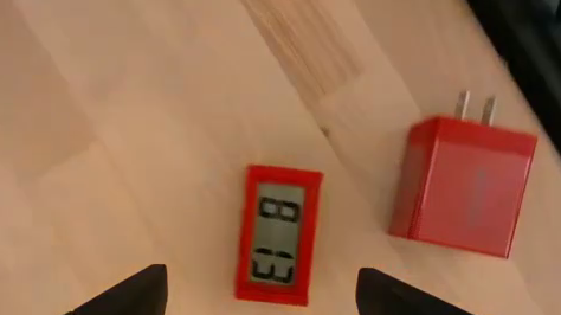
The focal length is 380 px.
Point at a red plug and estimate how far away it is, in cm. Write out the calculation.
Position in the image: (464, 186)
Edges: (450, 247), (475, 123)
Size in the image = √((475 − 450)² + (247 − 123)²) = 126 px
Real size ≈ 5.3 cm
Depth = focal length × real size / size in the image = 380 × 5.3 / 126 = 16.0 cm
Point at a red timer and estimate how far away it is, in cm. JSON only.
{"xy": [279, 233], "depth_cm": 17.6}
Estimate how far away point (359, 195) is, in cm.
18.7
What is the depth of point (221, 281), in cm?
18.8
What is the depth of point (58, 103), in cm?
18.6
